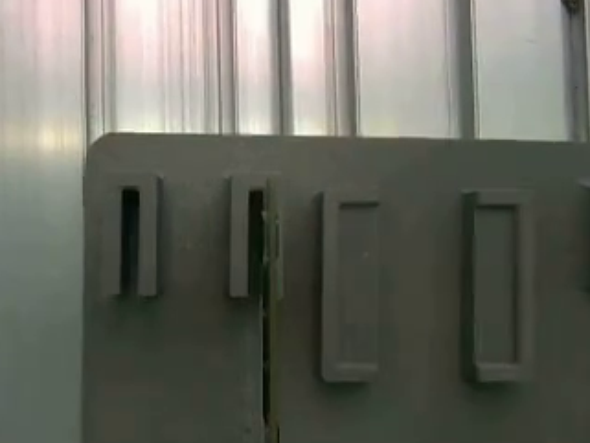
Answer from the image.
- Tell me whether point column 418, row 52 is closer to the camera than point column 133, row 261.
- No
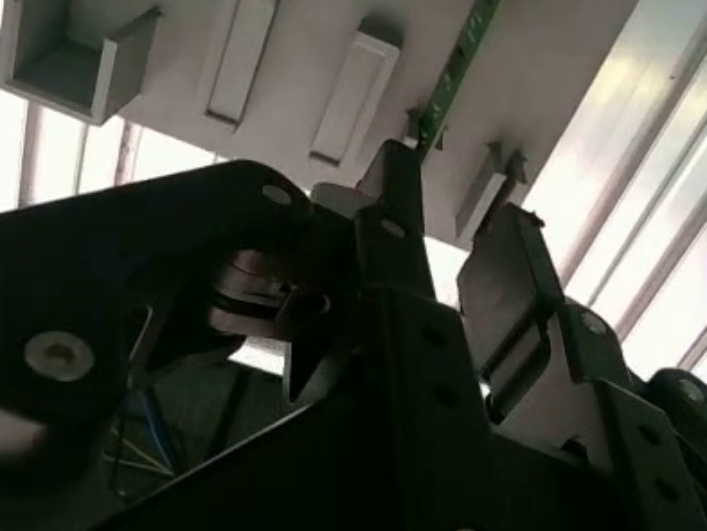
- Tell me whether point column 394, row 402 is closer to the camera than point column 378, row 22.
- Yes
